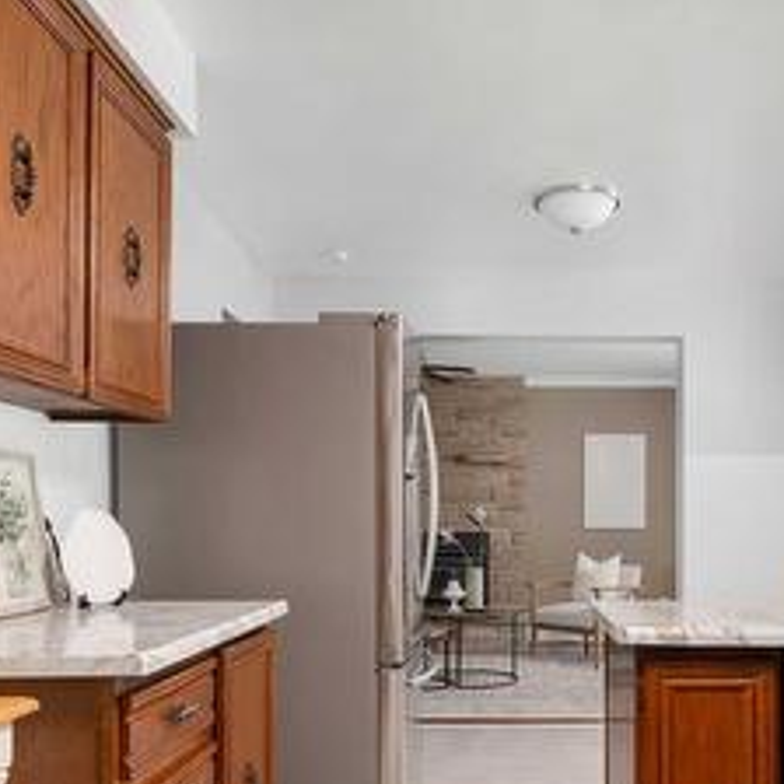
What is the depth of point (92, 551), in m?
2.568
